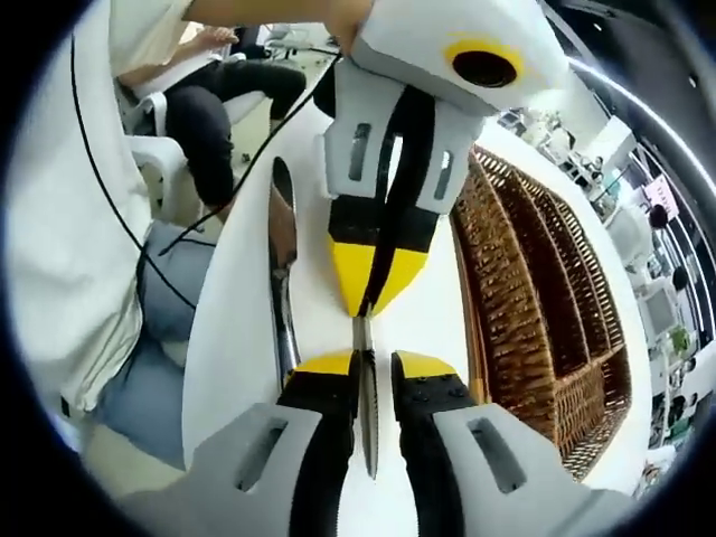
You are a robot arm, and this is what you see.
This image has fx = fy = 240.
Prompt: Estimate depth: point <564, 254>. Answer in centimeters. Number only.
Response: 23.3

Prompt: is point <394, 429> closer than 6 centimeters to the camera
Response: no

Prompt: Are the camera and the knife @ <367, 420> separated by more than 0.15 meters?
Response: no

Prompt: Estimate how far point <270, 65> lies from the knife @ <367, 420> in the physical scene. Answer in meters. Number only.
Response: 1.096

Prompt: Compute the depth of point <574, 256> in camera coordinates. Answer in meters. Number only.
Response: 0.218

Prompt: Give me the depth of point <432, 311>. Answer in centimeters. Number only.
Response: 15.6

